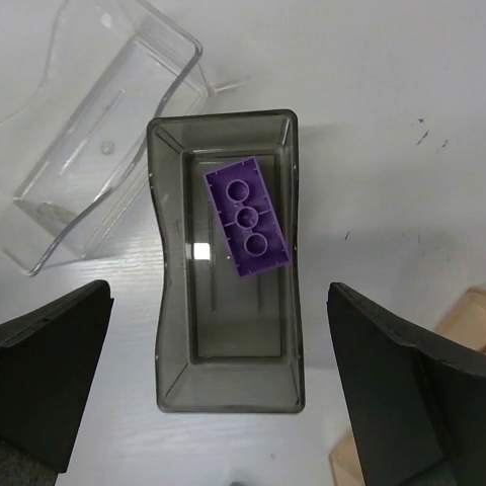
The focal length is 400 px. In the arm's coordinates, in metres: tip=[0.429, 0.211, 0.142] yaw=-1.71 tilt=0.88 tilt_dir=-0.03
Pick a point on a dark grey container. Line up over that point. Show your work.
Dark grey container: pixel (229, 338)
Going straight down, the gripper lands at: (240, 275)
Gap right in the image ≈ -0.013 m
Gap up in the image ≈ -0.048 m
Image right, in the arm's axes = (cos(yaw), sin(yaw)) = (cos(-1.71), sin(-1.71)) = (-0.139, -0.990)
Image up, in the arm's axes = (-sin(yaw), cos(yaw)) = (0.990, -0.139)
Move = gap right · image right + gap up · image up = -0.013 · (-0.139, -0.990) + (-0.048) · (0.990, -0.139) = (-0.046, 0.020) m
Target = tip + move = (0.429, 0.211) + (-0.046, 0.020) = (0.383, 0.231) m
Length of the move = √((-0.046)² + 0.020²) = 0.050 m
Lined up to begin with (within 0.02 m)? 0.050 ≥ 0.02, so no
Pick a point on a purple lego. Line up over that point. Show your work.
Purple lego: pixel (240, 197)
Going straight down, the gripper lands at: (240, 275)
Gap right in the image ≈ -0.001 m
Gap up in the image ≈ 0.044 m
Image right, in the arm's axes = (cos(yaw), sin(yaw)) = (cos(-1.71), sin(-1.71)) = (-0.139, -0.990)
Image up, in the arm's axes = (-sin(yaw), cos(yaw)) = (0.990, -0.139)
Move = gap right · image right + gap up · image up = -0.001 · (-0.139, -0.990) + 0.044 · (0.990, -0.139) = (0.044, -0.005) m
Target = tip + move = (0.429, 0.211) + (0.044, -0.005) = (0.473, 0.206) m
Length of the move = √(0.044² + (-0.005)²) = 0.044 m
Lined up to begin with (within 0.02 m)? 0.044 ≥ 0.02, so no
